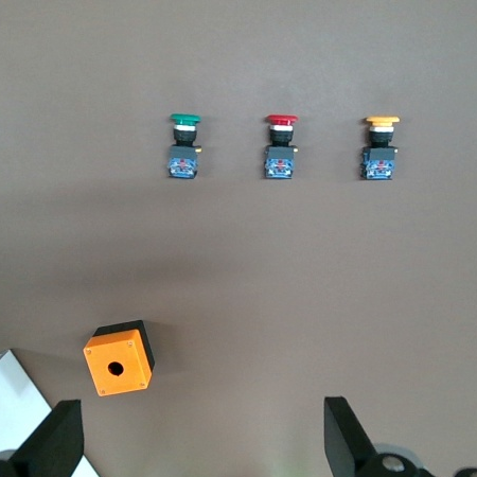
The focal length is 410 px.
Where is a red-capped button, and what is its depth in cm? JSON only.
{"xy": [276, 119], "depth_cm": 50.0}
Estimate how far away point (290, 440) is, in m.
0.667
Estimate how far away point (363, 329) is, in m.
0.608
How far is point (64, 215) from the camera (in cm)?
56.2
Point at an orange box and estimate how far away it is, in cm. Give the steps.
Pixel: (118, 354)
Edges: (113, 324), (125, 391)
Apparent size = sqrt((125 - 113)^2 + (391 - 324)^2) = 68 px
True size: about 9.6 cm
Depth = focal length * true size / apparent size = 410 * 9.6 / 68 = 57.9 cm
